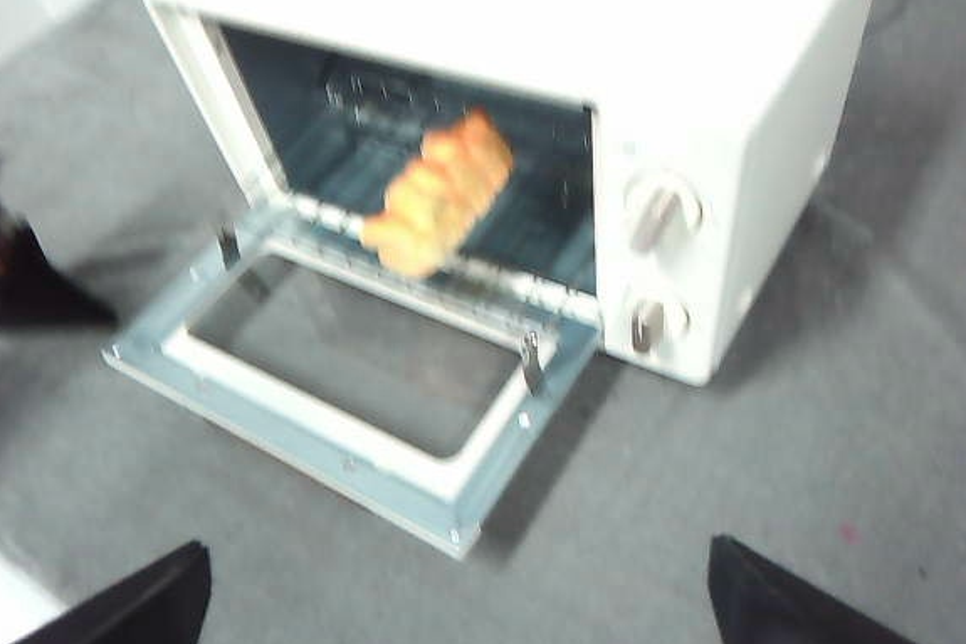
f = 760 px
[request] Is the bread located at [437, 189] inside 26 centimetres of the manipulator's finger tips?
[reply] no
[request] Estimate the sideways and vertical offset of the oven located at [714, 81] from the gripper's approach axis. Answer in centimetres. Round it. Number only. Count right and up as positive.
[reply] +11, +7
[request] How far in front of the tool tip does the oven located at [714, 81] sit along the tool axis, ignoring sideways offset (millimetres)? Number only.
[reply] 234
